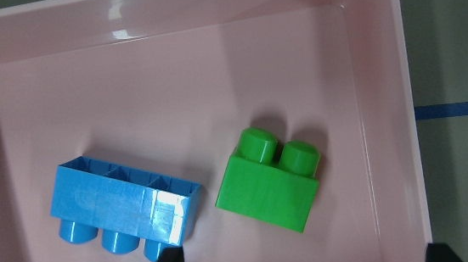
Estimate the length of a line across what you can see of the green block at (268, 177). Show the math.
Real size ~ 6.3 cm
Edge pixels: (228, 165), (316, 191)
Size in pixels = sqrt((316 - 228)**2 + (191 - 165)**2) = 92 px
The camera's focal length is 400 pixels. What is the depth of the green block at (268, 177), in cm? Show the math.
Depth = focal length * real size / size in pixels = 400 * 6.3 / 92 = 27.4 cm
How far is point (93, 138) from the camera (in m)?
0.31
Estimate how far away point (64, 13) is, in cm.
20.9
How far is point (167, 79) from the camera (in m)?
0.30
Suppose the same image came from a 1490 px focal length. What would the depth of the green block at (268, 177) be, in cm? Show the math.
Depth = focal length * real size / size in pixels = 1490 * 6.3 / 92 = 102.0 cm
